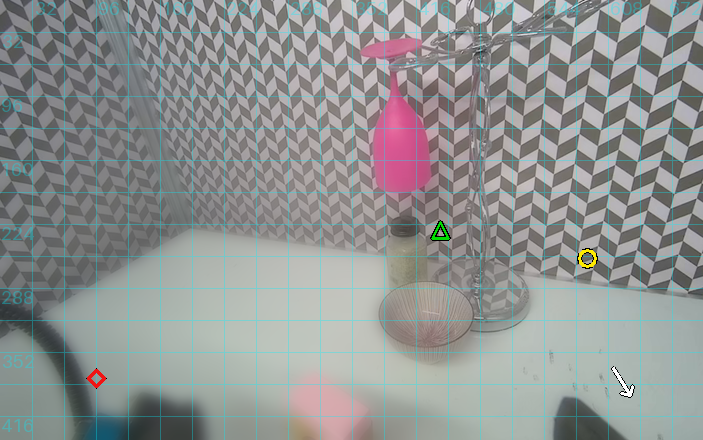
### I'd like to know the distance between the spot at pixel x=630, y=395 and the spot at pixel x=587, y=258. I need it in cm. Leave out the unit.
23.9

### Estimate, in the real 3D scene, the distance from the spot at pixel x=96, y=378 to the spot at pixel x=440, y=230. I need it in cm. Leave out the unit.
56.0

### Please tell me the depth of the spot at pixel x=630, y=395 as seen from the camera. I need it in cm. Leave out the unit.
33.2

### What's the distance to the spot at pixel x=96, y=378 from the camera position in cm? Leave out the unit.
49.0

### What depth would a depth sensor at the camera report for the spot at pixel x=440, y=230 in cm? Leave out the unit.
61.0

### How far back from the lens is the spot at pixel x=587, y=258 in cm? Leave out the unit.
52.3

